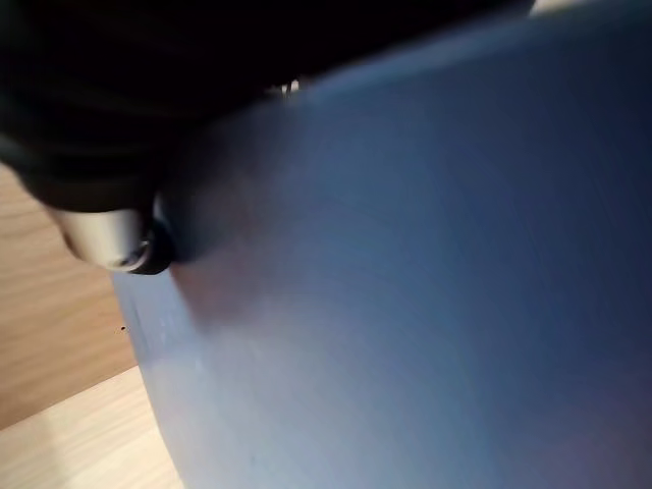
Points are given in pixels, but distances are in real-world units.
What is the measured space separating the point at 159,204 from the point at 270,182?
0.048 metres

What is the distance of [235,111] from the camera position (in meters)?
0.061

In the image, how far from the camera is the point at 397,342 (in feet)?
0.181

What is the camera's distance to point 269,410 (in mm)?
91

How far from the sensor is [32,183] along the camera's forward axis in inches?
2.44

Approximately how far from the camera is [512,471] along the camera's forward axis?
0.050m

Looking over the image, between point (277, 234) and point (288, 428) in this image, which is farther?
point (288, 428)

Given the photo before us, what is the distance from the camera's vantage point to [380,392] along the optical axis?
0.061 m

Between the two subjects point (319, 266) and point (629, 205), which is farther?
point (319, 266)

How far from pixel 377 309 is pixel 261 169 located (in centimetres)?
3.5

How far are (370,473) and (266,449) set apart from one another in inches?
1.53

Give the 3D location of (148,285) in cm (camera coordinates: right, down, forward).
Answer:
(-6.0, 0.9, 12.0)

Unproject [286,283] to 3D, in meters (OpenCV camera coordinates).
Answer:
(-0.005, 0.005, 0.069)

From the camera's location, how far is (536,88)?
0.034 m

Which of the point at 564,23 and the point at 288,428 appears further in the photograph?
the point at 288,428

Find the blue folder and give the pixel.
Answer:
[428, 284]

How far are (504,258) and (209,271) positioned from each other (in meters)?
0.070

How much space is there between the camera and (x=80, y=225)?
0.073 metres
